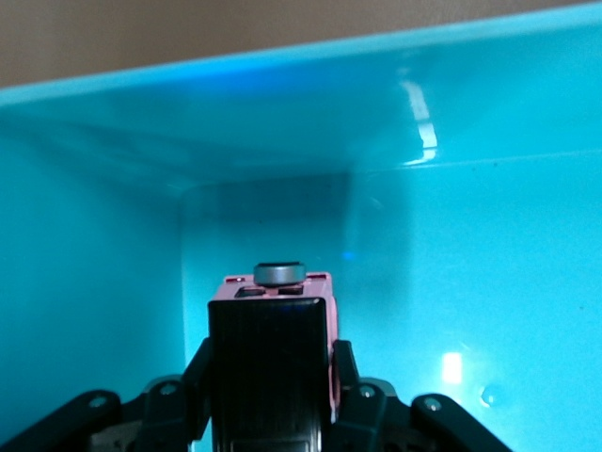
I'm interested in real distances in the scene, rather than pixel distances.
distance between the spot at pixel (475,302) and the spot at pixel (502,150) = 7.1 cm.
closest between the spot at pixel (475,302) and the spot at pixel (483,59) = The spot at pixel (483,59).
the spot at pixel (232,95) camera depth = 10.6 cm.
proximity winner the spot at pixel (280,135) vs the spot at pixel (502,150) = The spot at pixel (280,135).
